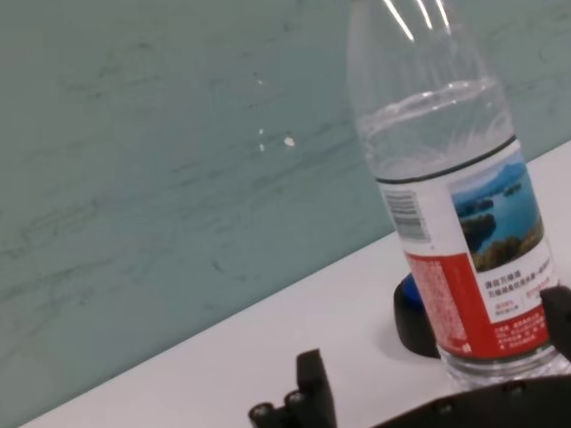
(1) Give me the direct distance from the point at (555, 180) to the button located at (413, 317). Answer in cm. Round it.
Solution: It's about 29 cm.
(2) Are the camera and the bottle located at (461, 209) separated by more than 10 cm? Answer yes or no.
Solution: yes
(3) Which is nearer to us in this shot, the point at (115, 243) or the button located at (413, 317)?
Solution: the button located at (413, 317)
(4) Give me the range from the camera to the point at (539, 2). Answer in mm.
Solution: The camera is 610 mm from the point at (539, 2).
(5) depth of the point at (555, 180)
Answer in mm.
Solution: Close to 549 mm.
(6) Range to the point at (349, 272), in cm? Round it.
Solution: About 52 cm.
